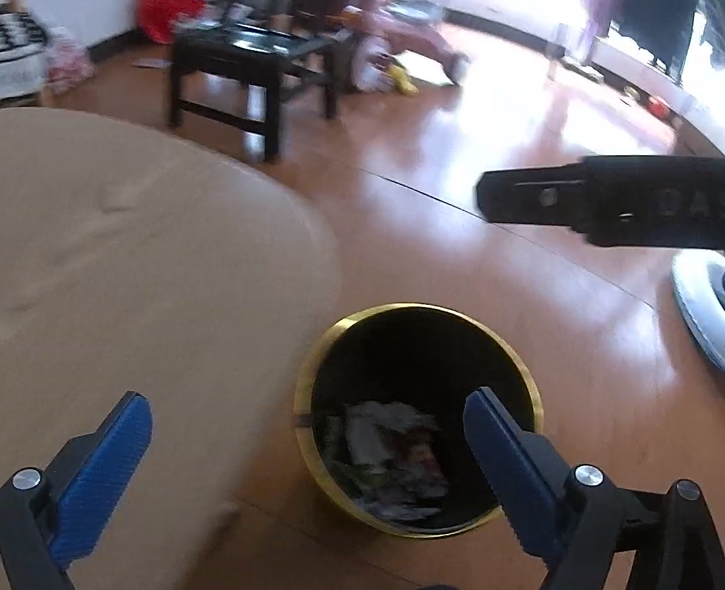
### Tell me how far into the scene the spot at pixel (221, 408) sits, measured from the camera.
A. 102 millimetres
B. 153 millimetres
B

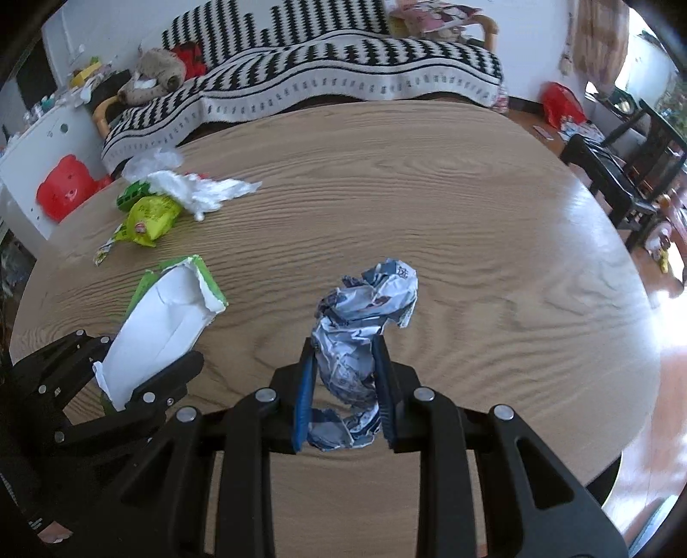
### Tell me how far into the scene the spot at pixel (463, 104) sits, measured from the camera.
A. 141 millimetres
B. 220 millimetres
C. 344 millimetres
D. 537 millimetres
C

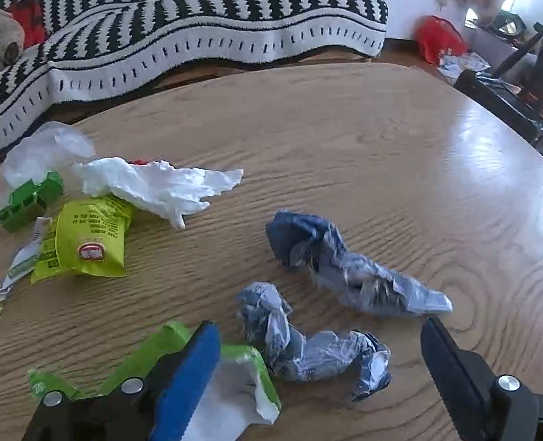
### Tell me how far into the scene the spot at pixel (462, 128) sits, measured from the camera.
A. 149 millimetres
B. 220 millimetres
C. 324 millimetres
C

